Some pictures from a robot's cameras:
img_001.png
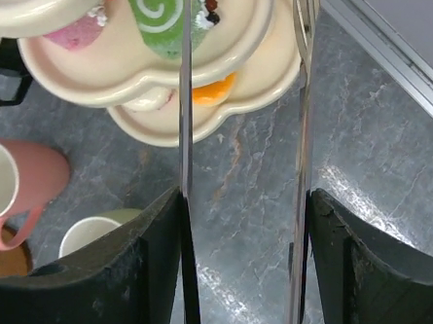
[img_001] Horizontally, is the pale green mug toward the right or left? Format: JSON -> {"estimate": "left"}
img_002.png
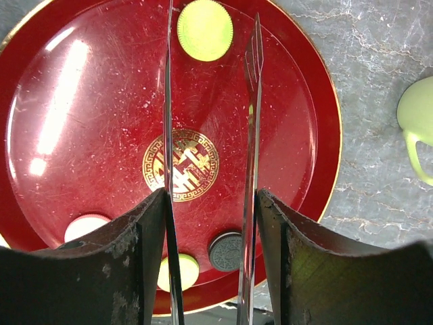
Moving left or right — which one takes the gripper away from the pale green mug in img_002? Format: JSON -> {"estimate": "left"}
